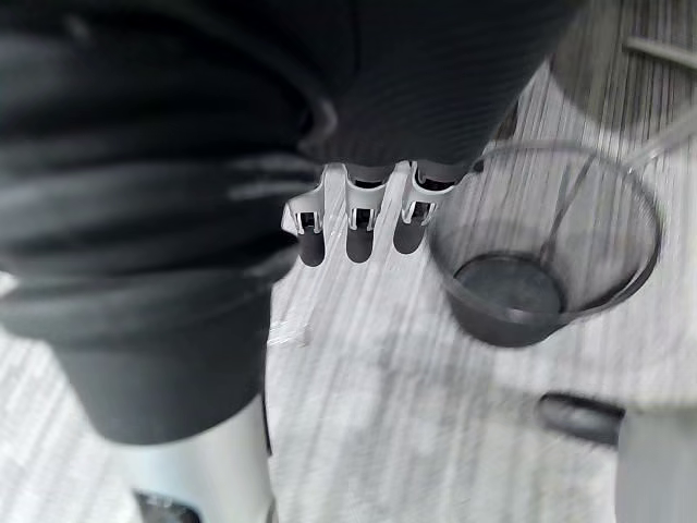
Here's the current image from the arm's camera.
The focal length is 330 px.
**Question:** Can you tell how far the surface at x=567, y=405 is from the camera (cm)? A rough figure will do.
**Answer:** 48 cm.

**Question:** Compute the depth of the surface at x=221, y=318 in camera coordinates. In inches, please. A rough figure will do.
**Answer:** 2 in.

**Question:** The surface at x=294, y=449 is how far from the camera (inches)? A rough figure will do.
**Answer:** 22 in.

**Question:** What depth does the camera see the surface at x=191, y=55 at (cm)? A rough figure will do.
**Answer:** 4 cm.

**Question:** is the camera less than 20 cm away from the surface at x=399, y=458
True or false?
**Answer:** False.

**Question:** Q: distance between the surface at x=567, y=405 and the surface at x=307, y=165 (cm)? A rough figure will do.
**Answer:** 57 cm.

